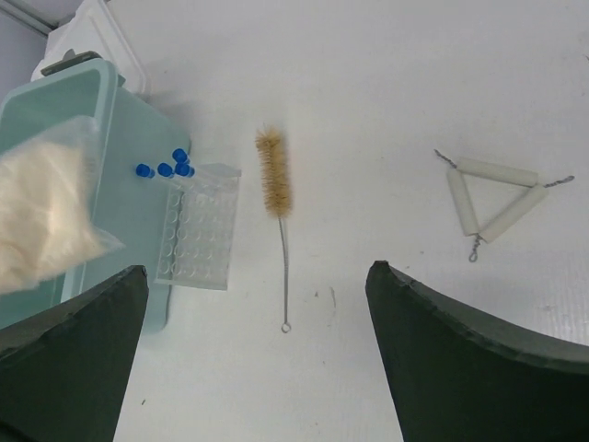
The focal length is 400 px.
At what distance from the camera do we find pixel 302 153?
1.350ft

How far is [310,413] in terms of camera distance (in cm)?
35.2

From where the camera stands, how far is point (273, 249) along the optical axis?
40.3 centimetres

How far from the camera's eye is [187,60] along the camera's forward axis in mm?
526

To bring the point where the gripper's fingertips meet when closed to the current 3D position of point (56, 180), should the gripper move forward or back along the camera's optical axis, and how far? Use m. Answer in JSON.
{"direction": "forward", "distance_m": 0.076}

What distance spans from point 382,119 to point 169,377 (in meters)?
0.352

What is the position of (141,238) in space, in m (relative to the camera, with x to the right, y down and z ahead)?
(-0.159, 0.018, 0.399)

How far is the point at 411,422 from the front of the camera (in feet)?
0.362

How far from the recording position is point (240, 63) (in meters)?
0.476

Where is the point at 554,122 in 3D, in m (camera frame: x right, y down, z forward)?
(0.193, -0.074, 0.312)

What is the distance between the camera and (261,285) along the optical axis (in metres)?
0.400

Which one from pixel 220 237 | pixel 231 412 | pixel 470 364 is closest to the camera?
pixel 470 364

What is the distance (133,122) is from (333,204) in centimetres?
21.5

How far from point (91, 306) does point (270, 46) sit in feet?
1.402

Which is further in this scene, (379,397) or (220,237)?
(220,237)

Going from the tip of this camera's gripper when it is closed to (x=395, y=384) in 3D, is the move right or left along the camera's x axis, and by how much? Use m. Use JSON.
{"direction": "right", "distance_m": 0.045}

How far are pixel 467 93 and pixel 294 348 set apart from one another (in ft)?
0.883

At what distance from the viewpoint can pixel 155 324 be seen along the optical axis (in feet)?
1.402

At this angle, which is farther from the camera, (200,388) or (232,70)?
(232,70)

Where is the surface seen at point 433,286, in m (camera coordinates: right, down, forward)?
(0.110, 0.053, 0.327)

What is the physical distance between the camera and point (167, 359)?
0.437 meters

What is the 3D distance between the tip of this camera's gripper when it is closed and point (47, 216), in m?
0.158

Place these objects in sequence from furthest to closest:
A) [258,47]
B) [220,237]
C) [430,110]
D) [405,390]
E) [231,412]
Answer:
[258,47]
[220,237]
[231,412]
[430,110]
[405,390]

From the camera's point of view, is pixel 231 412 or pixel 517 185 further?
pixel 231 412

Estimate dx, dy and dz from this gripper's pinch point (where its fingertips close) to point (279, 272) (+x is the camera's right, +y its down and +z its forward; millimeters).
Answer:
(-1, 32, 246)

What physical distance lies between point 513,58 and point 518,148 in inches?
3.04
